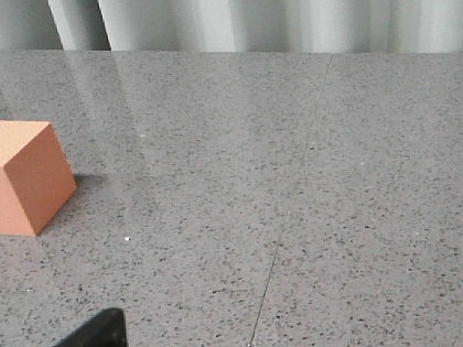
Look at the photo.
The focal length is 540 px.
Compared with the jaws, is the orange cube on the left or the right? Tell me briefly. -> Left, I think.
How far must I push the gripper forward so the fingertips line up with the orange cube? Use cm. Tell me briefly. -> The orange cube: 25.1 cm.
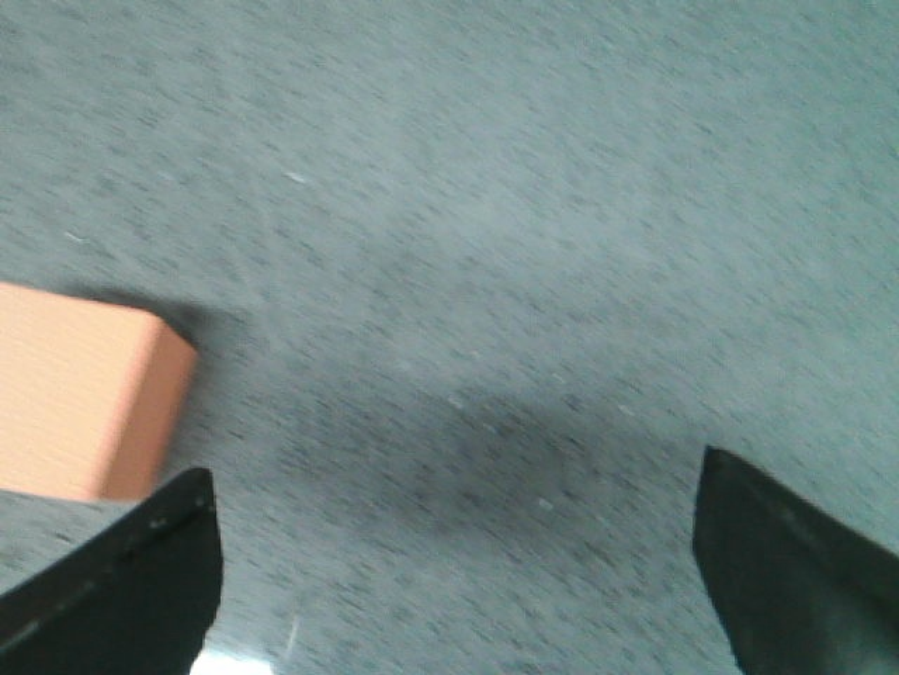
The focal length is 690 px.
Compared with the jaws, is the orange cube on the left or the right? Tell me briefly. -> Left, I think.
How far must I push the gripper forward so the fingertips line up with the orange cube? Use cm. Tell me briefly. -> The orange cube: 8.9 cm.
